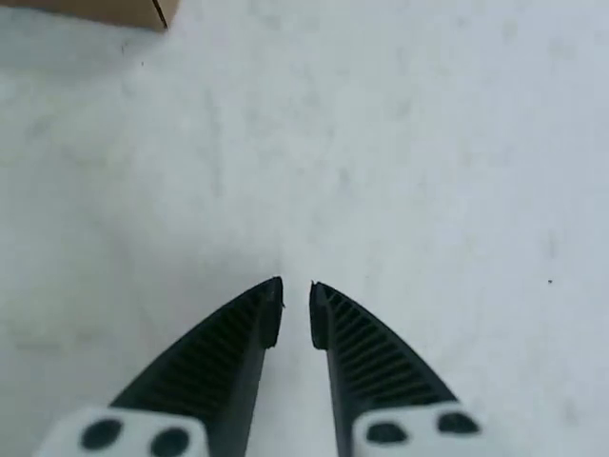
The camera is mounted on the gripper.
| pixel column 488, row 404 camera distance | 17.9 cm |
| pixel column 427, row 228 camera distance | 19.1 cm |
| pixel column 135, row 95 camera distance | 19.9 cm |
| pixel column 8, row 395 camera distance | 16.8 cm |
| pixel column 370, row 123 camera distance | 19.8 cm |
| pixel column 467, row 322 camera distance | 18.5 cm |
